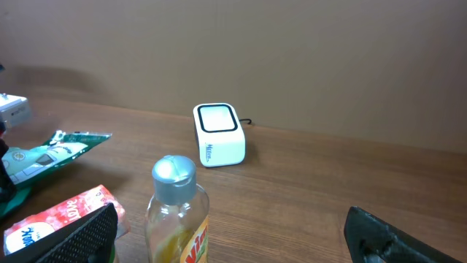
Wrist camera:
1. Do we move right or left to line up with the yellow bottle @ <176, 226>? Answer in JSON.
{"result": "left"}
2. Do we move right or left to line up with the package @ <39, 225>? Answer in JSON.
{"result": "left"}
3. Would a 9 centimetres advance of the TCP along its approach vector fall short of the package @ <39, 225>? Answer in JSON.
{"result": false}
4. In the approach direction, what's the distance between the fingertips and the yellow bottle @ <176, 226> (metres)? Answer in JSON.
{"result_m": 0.057}
